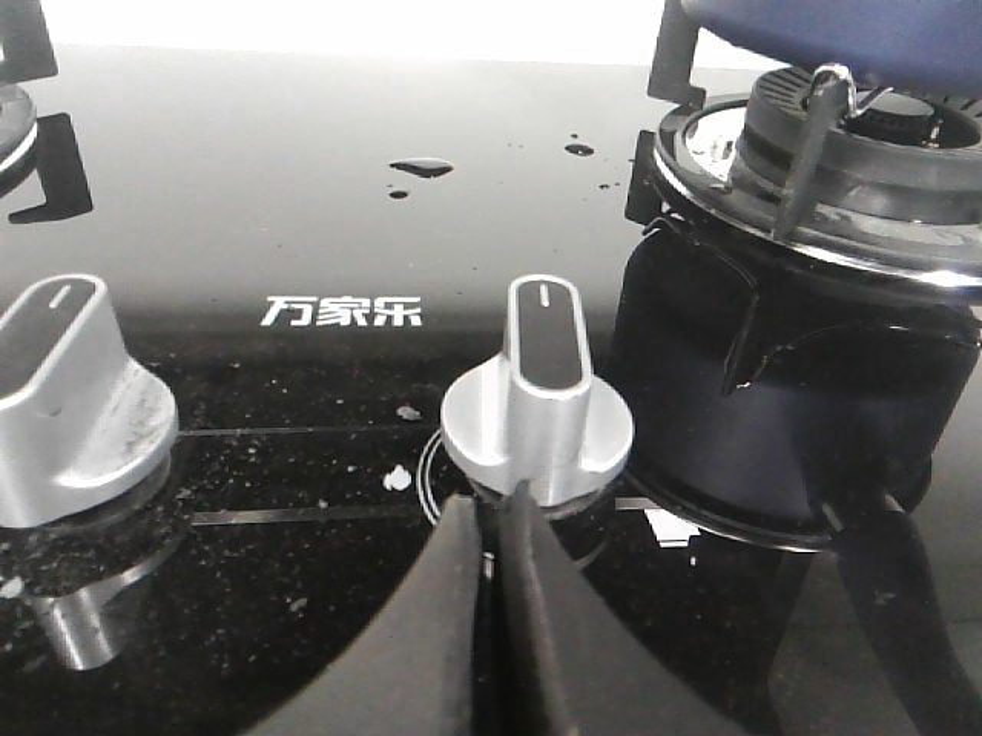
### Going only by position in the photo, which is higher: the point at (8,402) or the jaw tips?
the point at (8,402)

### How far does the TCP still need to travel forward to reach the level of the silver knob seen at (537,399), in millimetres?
28 millimetres

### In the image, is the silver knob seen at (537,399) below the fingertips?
no

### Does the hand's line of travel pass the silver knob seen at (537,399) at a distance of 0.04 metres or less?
yes

